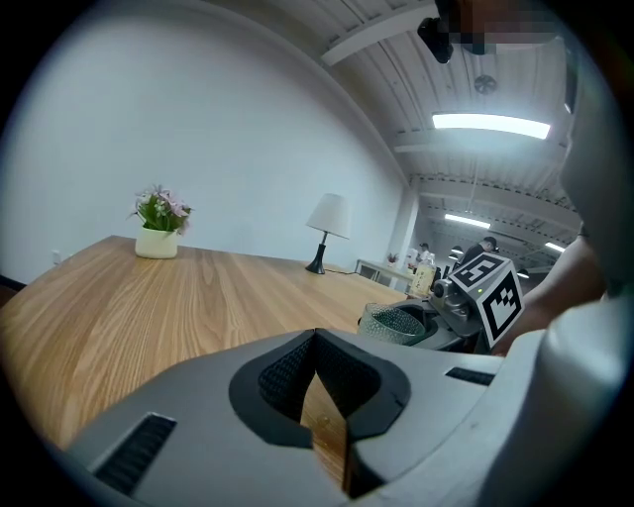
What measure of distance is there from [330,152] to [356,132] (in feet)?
1.79

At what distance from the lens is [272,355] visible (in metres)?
0.07

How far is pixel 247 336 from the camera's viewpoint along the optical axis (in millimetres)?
217

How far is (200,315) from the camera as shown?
0.21 metres

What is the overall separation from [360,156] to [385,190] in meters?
0.85

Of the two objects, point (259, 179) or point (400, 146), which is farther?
point (400, 146)

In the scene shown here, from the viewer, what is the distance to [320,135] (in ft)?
4.06

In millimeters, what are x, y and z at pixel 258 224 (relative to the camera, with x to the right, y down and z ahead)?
(-469, -219, 1166)

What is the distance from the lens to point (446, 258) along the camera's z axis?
4.34m

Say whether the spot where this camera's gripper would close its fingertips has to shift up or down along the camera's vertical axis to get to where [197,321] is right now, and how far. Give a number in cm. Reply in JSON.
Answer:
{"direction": "down", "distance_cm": 6.6}

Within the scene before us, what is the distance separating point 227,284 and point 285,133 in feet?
4.23

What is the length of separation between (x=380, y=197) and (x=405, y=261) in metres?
1.98

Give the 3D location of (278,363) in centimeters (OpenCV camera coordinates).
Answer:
(-2.0, 6.2, 6.9)

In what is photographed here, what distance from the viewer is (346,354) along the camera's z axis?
2.79 inches

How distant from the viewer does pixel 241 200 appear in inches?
40.49

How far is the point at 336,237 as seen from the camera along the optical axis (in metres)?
1.79

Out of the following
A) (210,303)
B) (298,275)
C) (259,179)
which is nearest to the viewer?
(210,303)

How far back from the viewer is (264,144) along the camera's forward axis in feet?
3.25

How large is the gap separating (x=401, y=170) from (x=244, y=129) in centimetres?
248.4

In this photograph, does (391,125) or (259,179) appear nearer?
(259,179)

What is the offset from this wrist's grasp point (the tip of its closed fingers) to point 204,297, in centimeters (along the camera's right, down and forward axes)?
(-23.8, 4.4, 15.1)

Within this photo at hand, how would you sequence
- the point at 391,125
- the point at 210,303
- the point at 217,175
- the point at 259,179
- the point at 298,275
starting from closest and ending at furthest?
the point at 210,303 < the point at 298,275 < the point at 217,175 < the point at 259,179 < the point at 391,125

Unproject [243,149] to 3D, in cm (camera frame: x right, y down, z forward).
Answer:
(-53.3, -75.5, 91.4)

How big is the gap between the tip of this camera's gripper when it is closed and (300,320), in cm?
22.0

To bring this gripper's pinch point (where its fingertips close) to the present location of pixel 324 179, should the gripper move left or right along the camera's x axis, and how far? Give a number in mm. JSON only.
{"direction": "right", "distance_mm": 84}

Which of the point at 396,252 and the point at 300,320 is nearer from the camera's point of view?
the point at 300,320

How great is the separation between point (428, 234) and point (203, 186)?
20.617 feet
